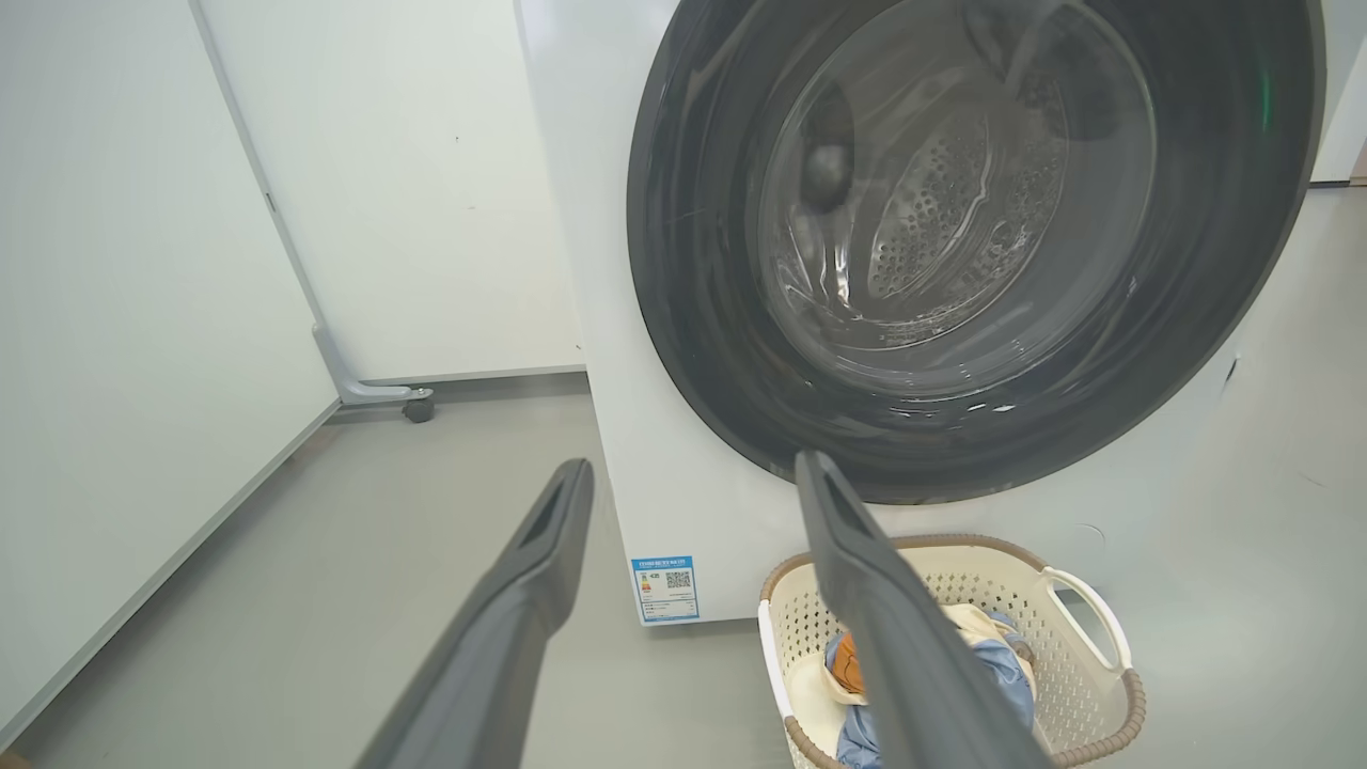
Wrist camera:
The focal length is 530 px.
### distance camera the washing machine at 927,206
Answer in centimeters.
43.4 centimeters.

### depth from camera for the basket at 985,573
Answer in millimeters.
543 millimeters.

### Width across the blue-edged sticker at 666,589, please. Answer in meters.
0.064 meters.

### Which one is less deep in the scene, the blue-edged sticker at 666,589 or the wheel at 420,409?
The blue-edged sticker.

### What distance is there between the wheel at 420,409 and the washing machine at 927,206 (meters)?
1.057 meters.

